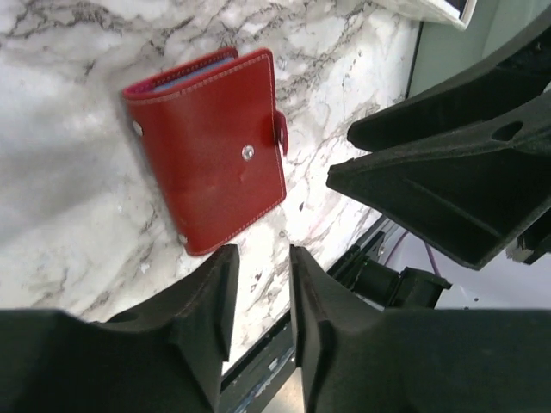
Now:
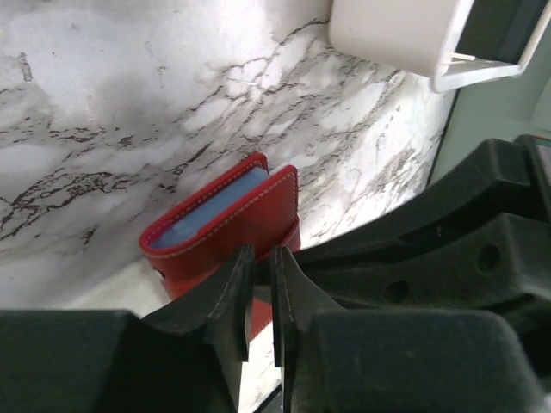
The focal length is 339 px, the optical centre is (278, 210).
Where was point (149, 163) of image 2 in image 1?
[141, 14]
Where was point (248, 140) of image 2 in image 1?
[225, 29]
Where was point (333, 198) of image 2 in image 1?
[306, 127]
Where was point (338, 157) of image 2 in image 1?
[308, 82]
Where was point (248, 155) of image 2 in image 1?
[226, 44]
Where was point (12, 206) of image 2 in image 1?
[26, 7]
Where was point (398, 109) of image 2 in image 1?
[359, 54]
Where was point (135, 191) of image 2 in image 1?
[129, 39]
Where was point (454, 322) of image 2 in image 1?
on the gripper
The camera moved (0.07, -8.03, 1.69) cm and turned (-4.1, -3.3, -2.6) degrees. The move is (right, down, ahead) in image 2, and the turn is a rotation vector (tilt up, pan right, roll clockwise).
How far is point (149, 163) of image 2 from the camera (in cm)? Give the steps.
Match in image 1: (141, 14)
Lens distortion: small
With the camera's turn undone = (141, 14) rotated by (4.1, 3.3, 2.6) degrees = (167, -21)
Parallax in y = -21 − 163 = -184 px
Pixels from centre = -21 − 210 = -231 px
Depth = (focal length × move down − pixels from centre × move ahead) ÷ parallax = (339 × (-8.03) − (-231) × 1.69) ÷ (-184) = (-2722.17 − (-390.39)) ÷ (-184) = -2331.78 ÷ (-184) = 12.7 cm
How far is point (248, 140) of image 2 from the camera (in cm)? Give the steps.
Match in image 1: (225, 29)
Lens distortion: small
With the camera's turn undone = (225, 29) rotated by (4.1, 3.3, 2.6) degrees = (252, -4)
Parallax in y = -4 − 140 = -144 px
Pixels from centre = -4 − 210 = -214 px
Depth = (focal length × move down − pixels from centre × move ahead) ÷ parallax = (339 × (-8.03) − (-214) × 1.69) ÷ (-144) = (-2722.17 − (-361.66)) ÷ (-144) = -2360.51 ÷ (-144) = 16.4 cm
